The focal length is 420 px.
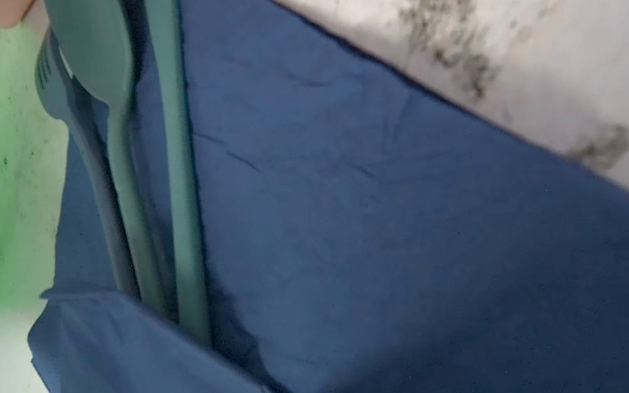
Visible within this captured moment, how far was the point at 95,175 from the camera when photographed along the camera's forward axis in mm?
144

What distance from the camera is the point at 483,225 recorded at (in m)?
0.068

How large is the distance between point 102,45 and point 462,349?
12.3 cm

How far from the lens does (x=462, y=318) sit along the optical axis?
71mm

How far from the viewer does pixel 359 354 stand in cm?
8.3

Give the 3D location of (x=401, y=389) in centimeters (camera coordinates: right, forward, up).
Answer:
(1.6, 7.8, -3.4)

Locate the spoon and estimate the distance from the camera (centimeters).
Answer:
(87, 5), 12.5 centimeters

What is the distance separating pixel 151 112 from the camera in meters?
0.126

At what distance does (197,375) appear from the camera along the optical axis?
4.19 inches

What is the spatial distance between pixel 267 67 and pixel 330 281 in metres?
0.046

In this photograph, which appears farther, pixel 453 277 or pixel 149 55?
pixel 149 55

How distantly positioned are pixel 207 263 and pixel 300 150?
44mm

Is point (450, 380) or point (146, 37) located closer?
point (450, 380)

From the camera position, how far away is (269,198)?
3.84 inches

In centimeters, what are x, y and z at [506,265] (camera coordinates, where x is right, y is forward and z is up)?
(3.0, 6.6, -1.0)

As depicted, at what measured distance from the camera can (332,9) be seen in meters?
0.087

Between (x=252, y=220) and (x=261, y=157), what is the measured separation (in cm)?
1.4
